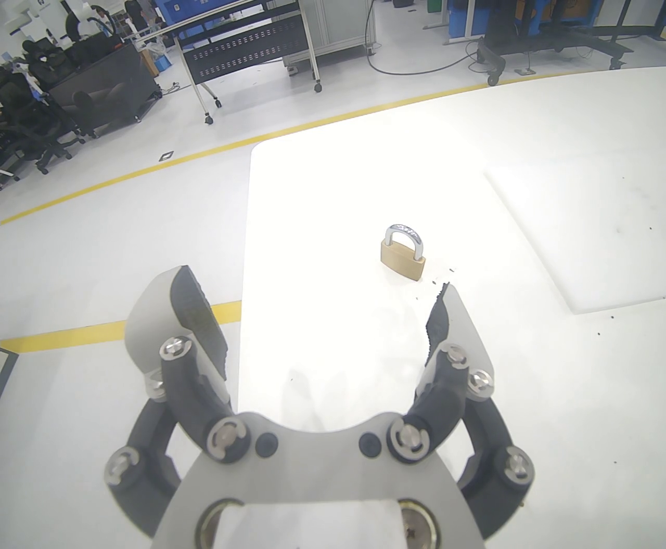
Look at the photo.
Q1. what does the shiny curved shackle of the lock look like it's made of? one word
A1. metal

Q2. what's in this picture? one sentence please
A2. a two-fingered robot gripper is reaching over a white table with a padlock on it, in a room with office chairs, carts and yellow floor lines in the background.

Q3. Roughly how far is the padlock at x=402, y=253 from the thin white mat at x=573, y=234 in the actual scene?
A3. roughly 7.2 in

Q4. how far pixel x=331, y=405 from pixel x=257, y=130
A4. 90.0 in or so.

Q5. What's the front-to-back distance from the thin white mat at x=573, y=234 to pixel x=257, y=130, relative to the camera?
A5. by 69.7 in

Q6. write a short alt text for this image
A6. a gripper facing a small padlock on a white tabletop.

